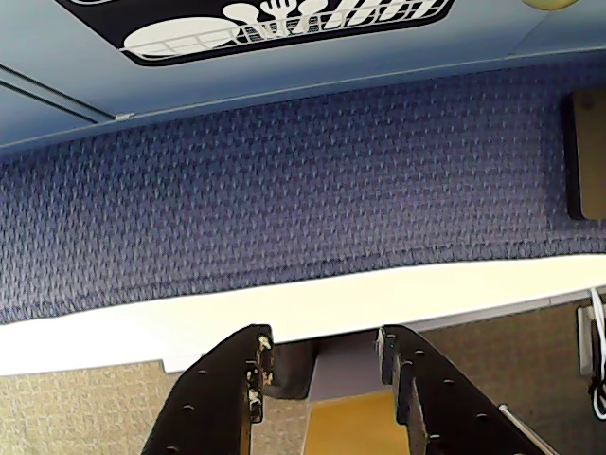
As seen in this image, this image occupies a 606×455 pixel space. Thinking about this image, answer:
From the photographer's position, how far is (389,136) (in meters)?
0.312

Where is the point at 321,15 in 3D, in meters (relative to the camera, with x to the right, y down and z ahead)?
(-0.001, -0.075, 0.221)

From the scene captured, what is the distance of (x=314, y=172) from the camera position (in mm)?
316

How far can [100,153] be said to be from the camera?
31.9 cm

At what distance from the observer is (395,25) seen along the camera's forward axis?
0.239 metres

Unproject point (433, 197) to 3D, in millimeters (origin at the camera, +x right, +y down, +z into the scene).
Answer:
(55, -14, 314)

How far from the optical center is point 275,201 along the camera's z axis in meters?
0.317

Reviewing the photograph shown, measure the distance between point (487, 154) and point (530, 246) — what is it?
5.2 centimetres

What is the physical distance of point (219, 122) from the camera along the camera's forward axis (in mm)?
315

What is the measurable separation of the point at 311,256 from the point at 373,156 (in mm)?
60

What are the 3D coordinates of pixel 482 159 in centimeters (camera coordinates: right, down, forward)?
(7.9, -3.3, 31.1)

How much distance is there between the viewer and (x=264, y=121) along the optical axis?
314mm

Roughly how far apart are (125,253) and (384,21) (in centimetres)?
18.1

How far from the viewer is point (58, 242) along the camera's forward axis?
324mm

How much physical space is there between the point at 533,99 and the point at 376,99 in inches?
3.13

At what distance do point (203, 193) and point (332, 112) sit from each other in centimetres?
7.8

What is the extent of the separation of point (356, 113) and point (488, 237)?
0.092 m

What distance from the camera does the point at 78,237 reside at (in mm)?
324
